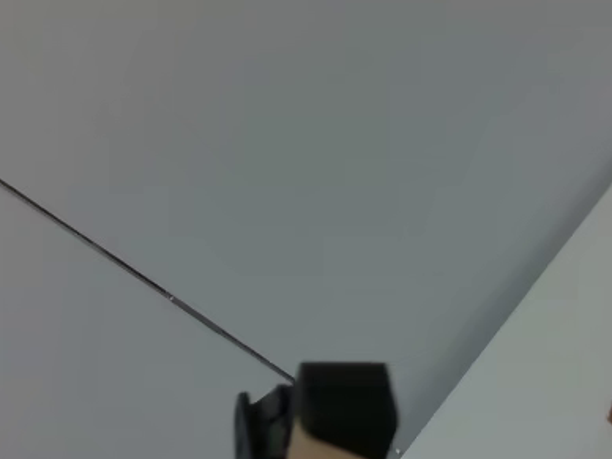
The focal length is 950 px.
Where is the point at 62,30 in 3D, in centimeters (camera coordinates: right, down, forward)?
(-15.9, -13.0, 64.5)

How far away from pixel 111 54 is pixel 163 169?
3.30 inches

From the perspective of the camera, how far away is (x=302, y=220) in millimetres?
702

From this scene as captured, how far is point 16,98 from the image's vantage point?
2.124ft

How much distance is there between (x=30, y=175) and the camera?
659mm

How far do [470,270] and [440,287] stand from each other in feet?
0.09

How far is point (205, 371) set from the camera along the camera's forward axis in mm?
713

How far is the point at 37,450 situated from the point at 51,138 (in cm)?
22.5

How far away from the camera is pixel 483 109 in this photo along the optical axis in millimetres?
708

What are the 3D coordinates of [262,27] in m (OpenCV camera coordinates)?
(-0.030, -0.139, 0.669)

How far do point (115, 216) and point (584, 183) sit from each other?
354mm

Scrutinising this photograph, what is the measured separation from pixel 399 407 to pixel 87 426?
238 millimetres

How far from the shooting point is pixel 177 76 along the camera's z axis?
665mm

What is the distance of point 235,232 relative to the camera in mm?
695

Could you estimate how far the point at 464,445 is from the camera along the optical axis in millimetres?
666

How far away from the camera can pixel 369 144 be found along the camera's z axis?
0.70 metres

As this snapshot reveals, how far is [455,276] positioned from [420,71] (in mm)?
159

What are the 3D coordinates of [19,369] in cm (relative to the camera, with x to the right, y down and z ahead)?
(-20.0, 9.9, 68.2)
